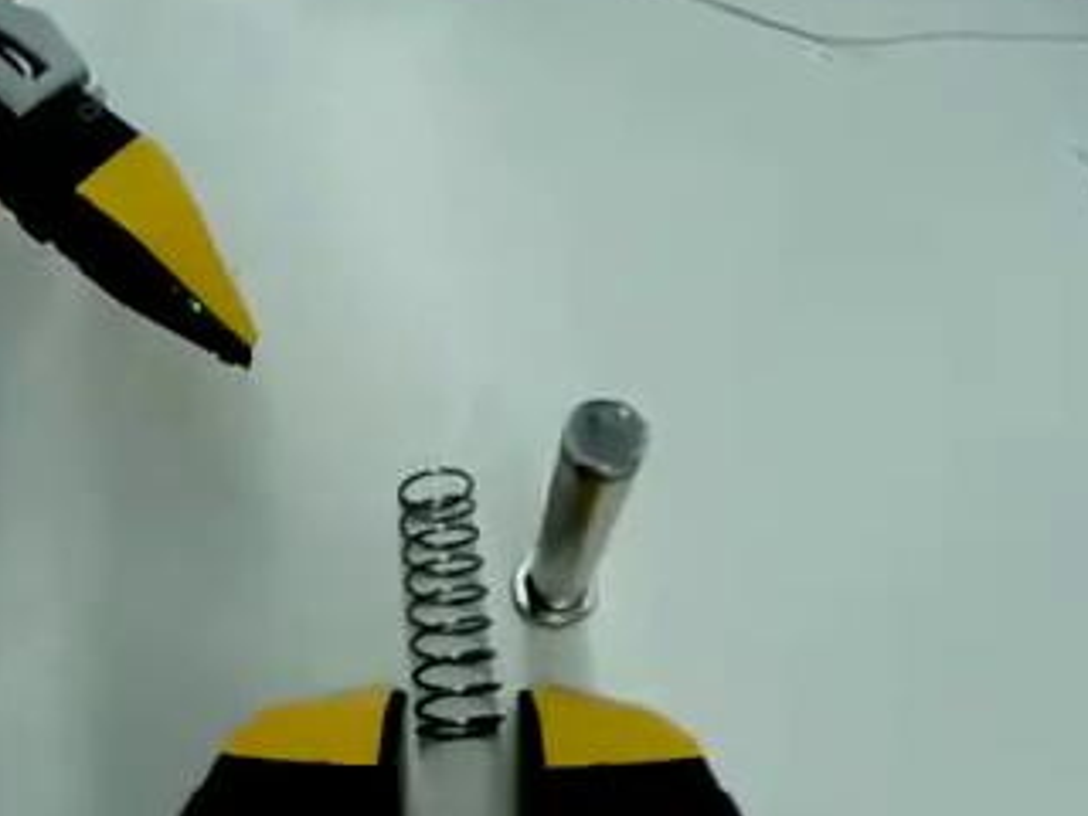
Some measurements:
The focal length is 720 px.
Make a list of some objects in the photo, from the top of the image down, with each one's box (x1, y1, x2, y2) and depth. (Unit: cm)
- silver metal pin: [513, 398, 649, 629]; 9.0 cm
- metal coil spring: [398, 466, 503, 741]; 12.4 cm

